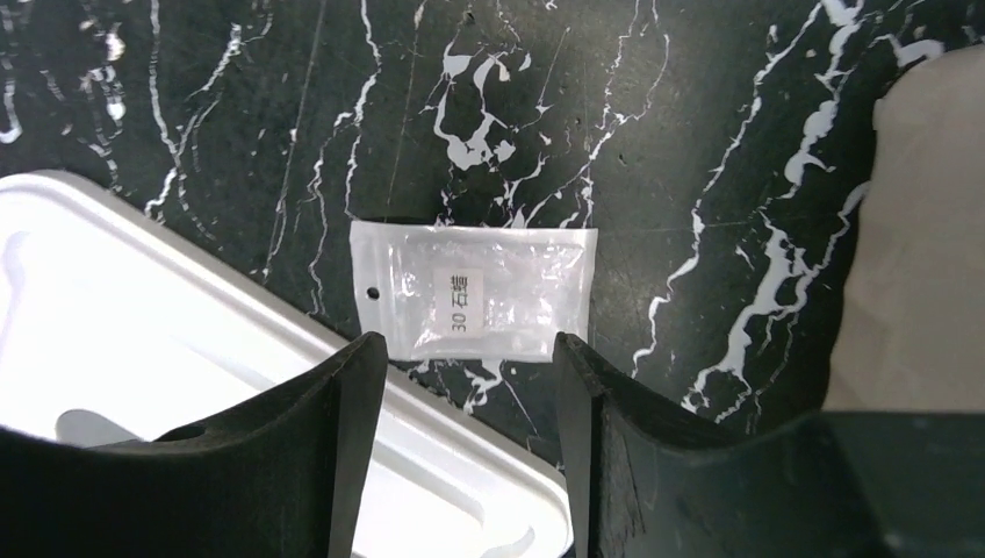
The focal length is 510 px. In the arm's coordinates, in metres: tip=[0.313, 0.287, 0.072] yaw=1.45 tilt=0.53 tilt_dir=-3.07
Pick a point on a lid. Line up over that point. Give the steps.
Lid: at (149, 337)
Where the gripper would land: (487, 279)
Gap right in the picture ≈ -0.141 m
Gap up in the picture ≈ -0.026 m
Picture right, in the arm's axes = (cos(yaw), sin(yaw)) = (cos(1.45), sin(1.45)) = (0.121, 0.993)
Picture up, in the arm's axes = (-sin(yaw), cos(yaw)) = (-0.993, 0.121)
Move = gap right × picture right + gap up × picture up = -0.141 × (0.121, 0.993) + (-0.026) × (-0.993, 0.121) = (0.009, -0.143) m
Target = tip + move = (0.313, 0.287) + (0.009, -0.143) = (0.322, 0.144) m
Length of the move = √(0.009² + (-0.143)²) = 0.143 m
Lined up before moving (within 0.02 m)? 0.143 ≥ 0.02, so no
